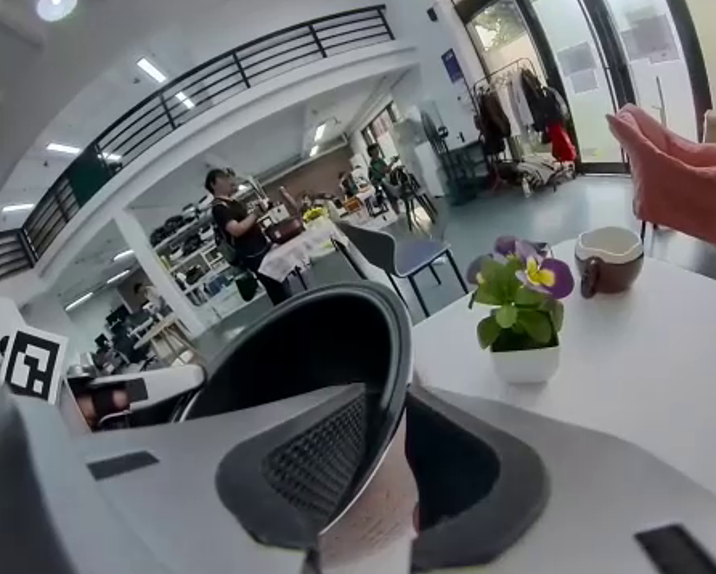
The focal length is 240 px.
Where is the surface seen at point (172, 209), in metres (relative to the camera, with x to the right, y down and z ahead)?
(-3.910, -1.514, 4.360)

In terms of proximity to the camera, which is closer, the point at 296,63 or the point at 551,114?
the point at 551,114

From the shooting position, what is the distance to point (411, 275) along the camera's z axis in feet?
4.240

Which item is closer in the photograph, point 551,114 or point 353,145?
point 551,114

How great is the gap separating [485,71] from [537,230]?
2.582 metres

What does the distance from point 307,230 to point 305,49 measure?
3.285 metres

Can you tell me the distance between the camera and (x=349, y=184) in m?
5.242

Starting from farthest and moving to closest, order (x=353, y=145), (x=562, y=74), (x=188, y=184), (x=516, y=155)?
(x=353, y=145)
(x=188, y=184)
(x=516, y=155)
(x=562, y=74)

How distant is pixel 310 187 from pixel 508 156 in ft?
14.334

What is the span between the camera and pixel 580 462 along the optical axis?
0.129m

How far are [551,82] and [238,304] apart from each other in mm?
5658

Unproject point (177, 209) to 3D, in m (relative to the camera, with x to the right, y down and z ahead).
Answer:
(-3.887, -1.549, 4.485)

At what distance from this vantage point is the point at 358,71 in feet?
9.490

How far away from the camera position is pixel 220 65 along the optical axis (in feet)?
8.516

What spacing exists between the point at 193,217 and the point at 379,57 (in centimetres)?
378.0

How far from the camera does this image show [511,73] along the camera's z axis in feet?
5.765

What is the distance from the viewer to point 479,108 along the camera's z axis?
2359 mm

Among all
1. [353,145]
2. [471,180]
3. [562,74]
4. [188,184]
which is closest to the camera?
[562,74]

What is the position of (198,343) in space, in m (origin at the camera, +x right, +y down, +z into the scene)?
(-2.617, 0.941, 3.661)

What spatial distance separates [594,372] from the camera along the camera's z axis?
6.79 inches

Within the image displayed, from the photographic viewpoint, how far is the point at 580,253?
0.241 metres

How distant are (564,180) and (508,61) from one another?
170.7 cm
